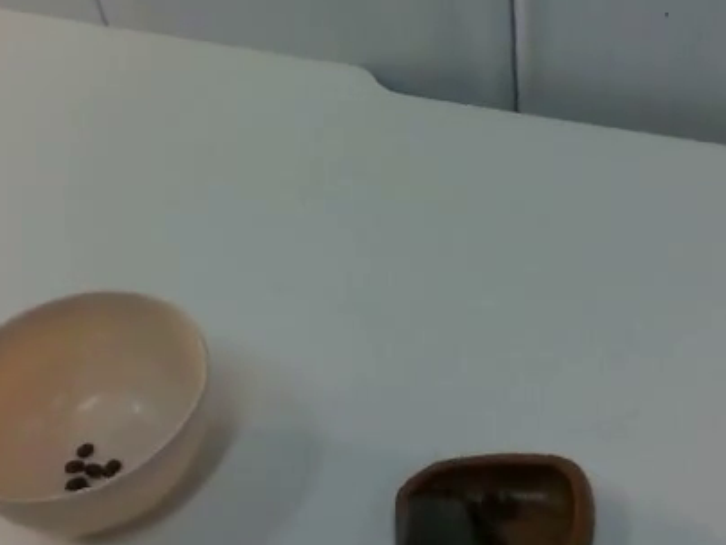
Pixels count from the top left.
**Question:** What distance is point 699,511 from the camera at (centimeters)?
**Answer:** Somewhere near 54.5 cm.

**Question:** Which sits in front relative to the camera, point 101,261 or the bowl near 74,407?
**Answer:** The bowl near 74,407 is nearer the lens.

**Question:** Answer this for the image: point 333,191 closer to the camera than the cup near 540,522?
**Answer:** no

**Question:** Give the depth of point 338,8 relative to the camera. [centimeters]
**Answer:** 87.1 cm, roughly.

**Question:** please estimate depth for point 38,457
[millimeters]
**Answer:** Looks like 607 mm.

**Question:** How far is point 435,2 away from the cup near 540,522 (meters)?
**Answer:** They're about 0.431 m apart.

